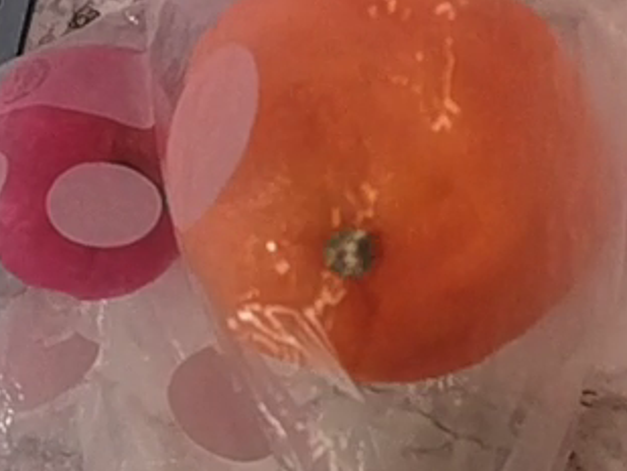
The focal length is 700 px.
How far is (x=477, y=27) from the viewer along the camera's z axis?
0.283ft

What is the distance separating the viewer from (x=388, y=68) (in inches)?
3.37

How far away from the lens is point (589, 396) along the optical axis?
131 mm

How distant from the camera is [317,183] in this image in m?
0.084

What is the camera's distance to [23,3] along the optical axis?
1.169 ft

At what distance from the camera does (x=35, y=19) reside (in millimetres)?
358

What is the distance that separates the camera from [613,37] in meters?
0.130

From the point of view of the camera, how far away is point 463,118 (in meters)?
0.084

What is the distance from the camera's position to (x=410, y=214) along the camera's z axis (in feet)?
0.273
